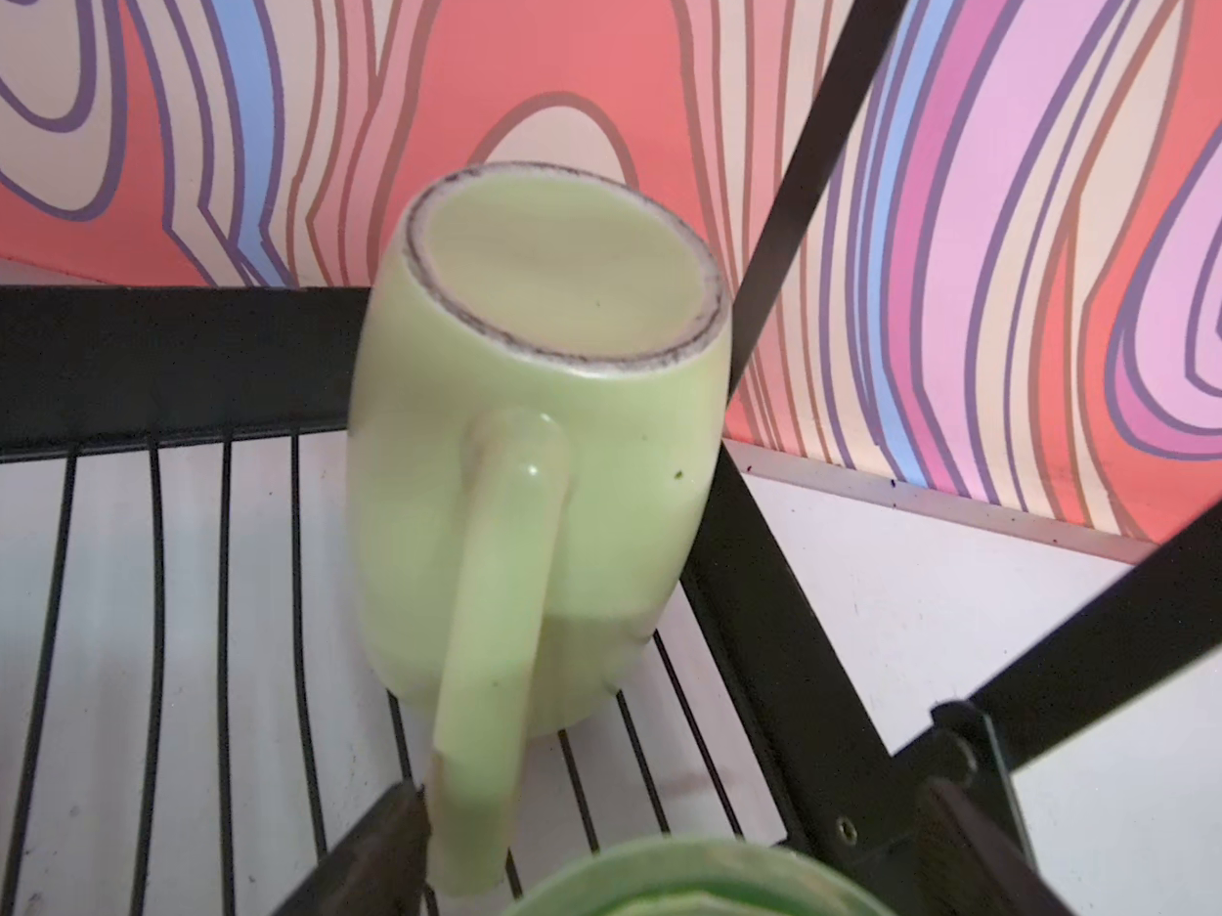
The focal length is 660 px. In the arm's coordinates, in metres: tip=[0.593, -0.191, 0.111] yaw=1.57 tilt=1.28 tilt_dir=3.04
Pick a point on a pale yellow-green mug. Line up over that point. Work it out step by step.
Pale yellow-green mug: pixel (542, 352)
Going straight down, the gripper lands at: (663, 834)
Offset right in the picture ≈ -0.030 m
Offset up in the picture ≈ 0.048 m
Picture right, in the arm's axes = (cos(yaw), sin(yaw)) = (cos(1.57), sin(1.57)) = (0.001, 1.000)
Picture up, in the arm's axes = (-sin(yaw), cos(yaw)) = (-1.000, 0.001)
Move = offset right · picture right + offset up · picture up = -0.030 · (0.001, 1.000) + 0.048 · (-1.000, 0.001) = (-0.048, -0.030) m
New position = tip + move = (0.593, -0.191) + (-0.048, -0.030) = (0.545, -0.221) m
Length of the move = √((-0.048)² + (-0.030)²) = 0.057 m
Lined up to begin with (within 0.02 m)? 0.057 ≥ 0.02, so no
